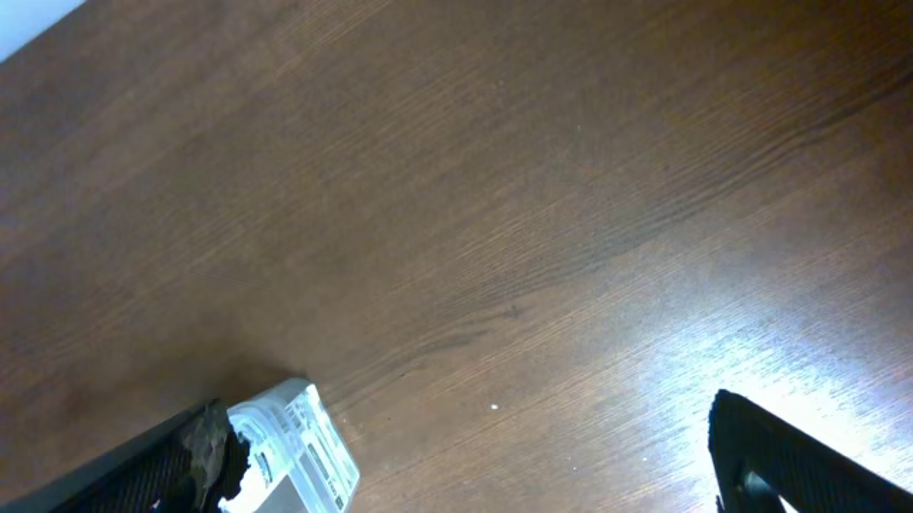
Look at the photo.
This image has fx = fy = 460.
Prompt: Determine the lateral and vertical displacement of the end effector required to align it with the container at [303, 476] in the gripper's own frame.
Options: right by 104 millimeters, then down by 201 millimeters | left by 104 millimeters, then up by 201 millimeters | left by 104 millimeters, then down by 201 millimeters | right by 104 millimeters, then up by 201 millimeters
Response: left by 104 millimeters, then down by 201 millimeters

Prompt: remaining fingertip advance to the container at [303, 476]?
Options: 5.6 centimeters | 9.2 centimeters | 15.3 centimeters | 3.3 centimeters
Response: 15.3 centimeters

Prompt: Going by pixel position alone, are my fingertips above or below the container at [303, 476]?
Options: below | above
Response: above

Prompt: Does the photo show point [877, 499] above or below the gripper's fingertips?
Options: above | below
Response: below

